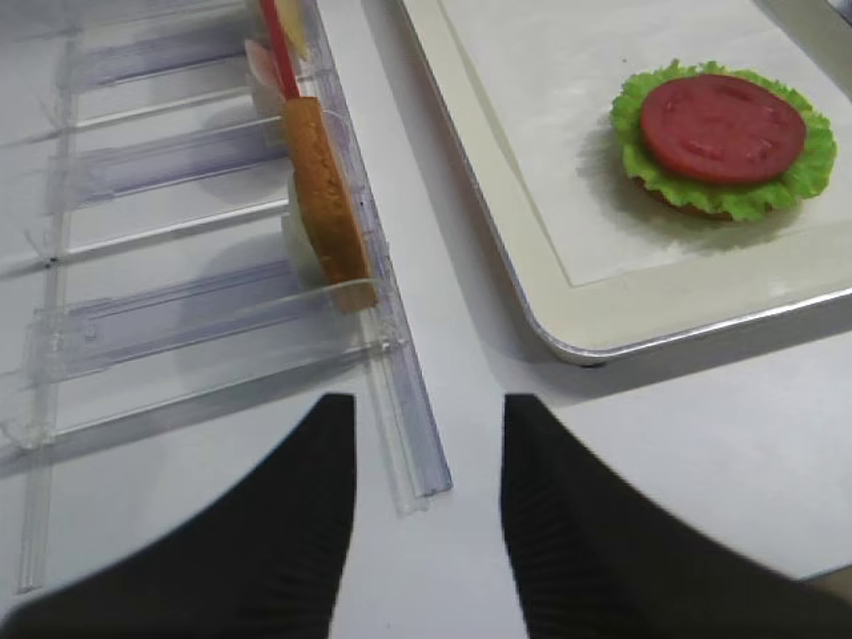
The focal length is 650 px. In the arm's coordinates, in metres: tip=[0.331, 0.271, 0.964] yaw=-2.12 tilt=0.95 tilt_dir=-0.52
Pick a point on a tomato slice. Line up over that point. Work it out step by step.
Tomato slice: at (716, 129)
Going straight down, the gripper lands at: (446, 587)
Offset right in the picture ~ 0.146 m
Offset up in the picture ~ 0.213 m
Picture right, in the arm's axes = (cos(yaw), sin(yaw)) = (cos(-2.12), sin(-2.12)) = (-0.522, -0.853)
Picture up, in the arm's axes = (-sin(yaw), cos(yaw)) = (0.853, -0.522)
Move = offset right * picture right + offset up * picture up = 0.146 * (-0.522, -0.853) + 0.213 * (0.853, -0.522) = (0.105, -0.236) m
Target = tip + move = (0.331, 0.271) + (0.105, -0.236) = (0.436, 0.035) m
Length of the move = sqrt(0.105**2 + (-0.236)**2) = 0.258 m
Lined up before the move (within 0.02 m)? 0.258 >= 0.02, so no
